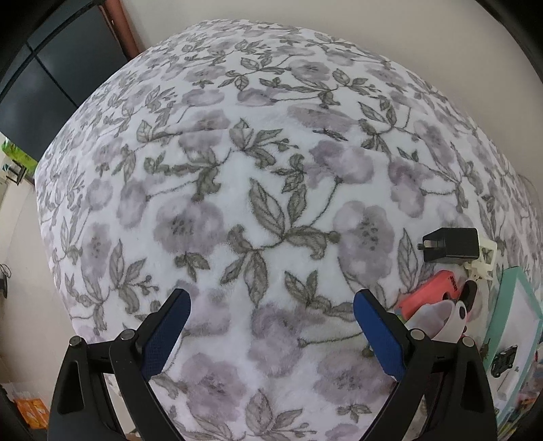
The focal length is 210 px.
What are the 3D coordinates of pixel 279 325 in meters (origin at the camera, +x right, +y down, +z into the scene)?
(0.007, 0.075, 0.158)

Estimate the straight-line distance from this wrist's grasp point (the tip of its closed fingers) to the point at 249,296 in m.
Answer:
0.04

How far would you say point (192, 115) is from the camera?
0.22 metres

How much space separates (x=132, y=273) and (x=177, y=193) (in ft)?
0.31

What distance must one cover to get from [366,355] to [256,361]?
0.10 meters

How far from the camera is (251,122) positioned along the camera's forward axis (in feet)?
0.69

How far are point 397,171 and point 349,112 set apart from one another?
0.10m

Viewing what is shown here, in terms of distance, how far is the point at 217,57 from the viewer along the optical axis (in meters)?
0.27

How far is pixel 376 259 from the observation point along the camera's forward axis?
168 millimetres

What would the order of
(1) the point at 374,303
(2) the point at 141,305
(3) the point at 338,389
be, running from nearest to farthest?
(1) the point at 374,303 < (3) the point at 338,389 < (2) the point at 141,305

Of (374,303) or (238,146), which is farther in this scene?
(238,146)

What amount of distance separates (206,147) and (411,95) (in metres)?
0.33

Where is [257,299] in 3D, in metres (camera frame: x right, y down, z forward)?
(-0.011, 0.054, 0.165)

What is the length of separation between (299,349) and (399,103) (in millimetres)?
336

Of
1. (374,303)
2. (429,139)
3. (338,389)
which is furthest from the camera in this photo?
(429,139)

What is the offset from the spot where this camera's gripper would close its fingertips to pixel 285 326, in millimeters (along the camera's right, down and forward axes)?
(13, 41, 27)

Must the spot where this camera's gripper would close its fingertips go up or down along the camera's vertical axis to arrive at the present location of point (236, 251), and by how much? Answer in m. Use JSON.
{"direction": "up", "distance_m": 0.019}

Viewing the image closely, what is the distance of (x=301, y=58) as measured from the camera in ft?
0.83

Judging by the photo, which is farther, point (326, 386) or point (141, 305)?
point (141, 305)

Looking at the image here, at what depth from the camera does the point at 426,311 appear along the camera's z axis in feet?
0.42

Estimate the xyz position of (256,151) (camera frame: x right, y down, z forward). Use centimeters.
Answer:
(-1.4, -8.3, 20.0)

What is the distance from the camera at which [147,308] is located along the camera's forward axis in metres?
0.17

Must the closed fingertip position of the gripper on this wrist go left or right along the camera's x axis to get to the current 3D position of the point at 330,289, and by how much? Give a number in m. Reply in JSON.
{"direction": "right", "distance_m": 0.050}

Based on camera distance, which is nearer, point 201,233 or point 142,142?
point 201,233

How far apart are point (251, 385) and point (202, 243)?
0.13 m

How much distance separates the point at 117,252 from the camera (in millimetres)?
182

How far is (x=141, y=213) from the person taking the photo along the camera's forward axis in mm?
191
